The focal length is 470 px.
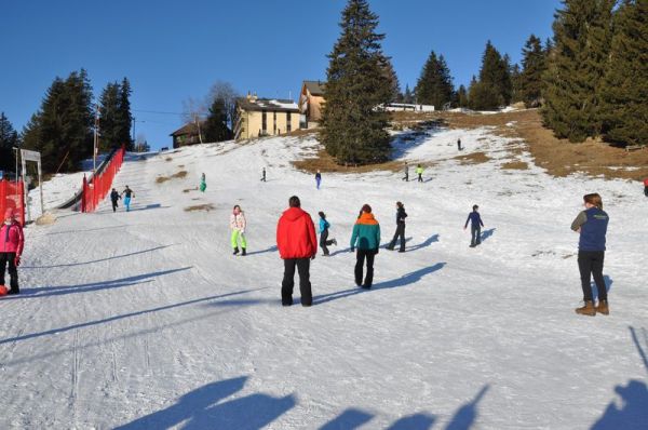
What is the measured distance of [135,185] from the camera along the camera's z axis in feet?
131

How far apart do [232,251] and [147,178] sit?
3172 centimetres

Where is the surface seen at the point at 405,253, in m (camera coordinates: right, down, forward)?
(2.88, 1.35, 16.52)

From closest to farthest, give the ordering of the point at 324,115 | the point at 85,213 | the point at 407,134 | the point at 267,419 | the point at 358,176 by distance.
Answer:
the point at 267,419 < the point at 85,213 < the point at 358,176 < the point at 324,115 < the point at 407,134

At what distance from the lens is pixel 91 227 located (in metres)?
19.8

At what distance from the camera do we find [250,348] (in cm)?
543

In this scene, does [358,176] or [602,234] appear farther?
[358,176]

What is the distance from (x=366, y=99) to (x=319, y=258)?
33457 millimetres

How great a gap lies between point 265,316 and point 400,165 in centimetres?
3863

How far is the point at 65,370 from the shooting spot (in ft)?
15.2

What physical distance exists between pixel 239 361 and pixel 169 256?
9.61 metres

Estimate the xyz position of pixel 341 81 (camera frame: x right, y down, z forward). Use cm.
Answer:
(175, -1310, 4594)

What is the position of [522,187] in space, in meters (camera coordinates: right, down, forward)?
(12.52, -1.74, 29.55)

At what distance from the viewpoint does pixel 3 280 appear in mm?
8648

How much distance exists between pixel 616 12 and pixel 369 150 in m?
24.6

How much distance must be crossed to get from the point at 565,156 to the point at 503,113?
4162 cm

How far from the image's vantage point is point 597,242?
6.94 m

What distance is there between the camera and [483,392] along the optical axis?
4.18 metres

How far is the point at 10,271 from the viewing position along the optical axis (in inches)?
336

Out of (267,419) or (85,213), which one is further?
(85,213)

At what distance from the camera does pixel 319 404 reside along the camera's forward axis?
155 inches

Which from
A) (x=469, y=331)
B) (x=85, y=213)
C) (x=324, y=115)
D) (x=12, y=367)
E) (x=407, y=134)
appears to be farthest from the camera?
(x=407, y=134)

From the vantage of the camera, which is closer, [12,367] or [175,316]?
[12,367]
